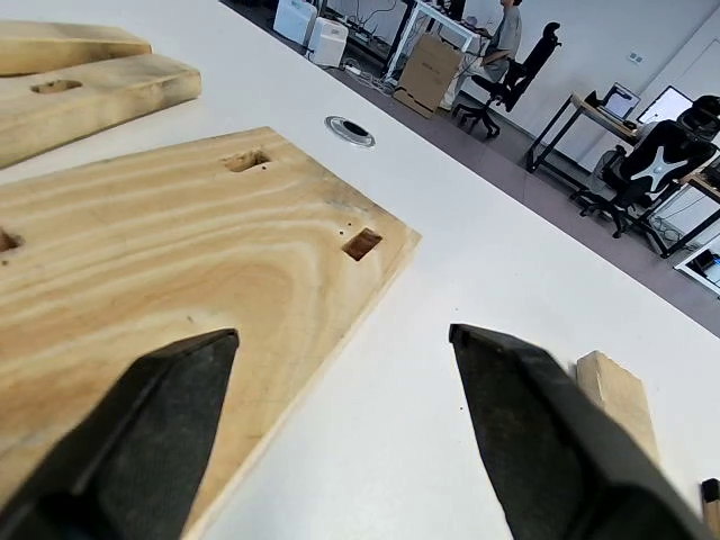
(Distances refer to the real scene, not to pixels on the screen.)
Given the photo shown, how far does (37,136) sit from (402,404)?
253 millimetres

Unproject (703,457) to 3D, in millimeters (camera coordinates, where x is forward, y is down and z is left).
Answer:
(258, 121, -271)

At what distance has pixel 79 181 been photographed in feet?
0.562

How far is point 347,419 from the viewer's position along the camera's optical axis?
167 millimetres

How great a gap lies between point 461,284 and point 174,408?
0.250 metres

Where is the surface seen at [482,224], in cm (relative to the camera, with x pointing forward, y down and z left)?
(36.8, -8.2, -13.9)

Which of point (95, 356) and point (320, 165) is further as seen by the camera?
point (320, 165)

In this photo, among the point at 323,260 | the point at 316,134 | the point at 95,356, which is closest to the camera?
the point at 95,356

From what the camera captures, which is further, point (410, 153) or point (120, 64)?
point (410, 153)

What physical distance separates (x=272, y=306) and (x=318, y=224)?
0.249 ft

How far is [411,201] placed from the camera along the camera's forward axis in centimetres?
34.3

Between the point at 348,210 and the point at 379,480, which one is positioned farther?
the point at 348,210

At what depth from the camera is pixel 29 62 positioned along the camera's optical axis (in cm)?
21.8

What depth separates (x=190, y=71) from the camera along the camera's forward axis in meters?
0.281

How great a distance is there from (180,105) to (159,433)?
1.025 ft

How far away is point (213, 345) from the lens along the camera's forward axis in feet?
0.278

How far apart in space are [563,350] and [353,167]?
9.92 inches

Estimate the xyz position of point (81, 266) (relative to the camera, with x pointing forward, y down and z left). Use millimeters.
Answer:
(145, -15, 115)

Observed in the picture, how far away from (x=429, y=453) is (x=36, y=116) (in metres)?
0.281

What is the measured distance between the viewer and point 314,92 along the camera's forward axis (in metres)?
0.419

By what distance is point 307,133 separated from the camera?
349mm

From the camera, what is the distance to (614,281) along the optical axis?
398 millimetres

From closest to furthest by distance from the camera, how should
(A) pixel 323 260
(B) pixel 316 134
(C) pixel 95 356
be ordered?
1. (C) pixel 95 356
2. (A) pixel 323 260
3. (B) pixel 316 134
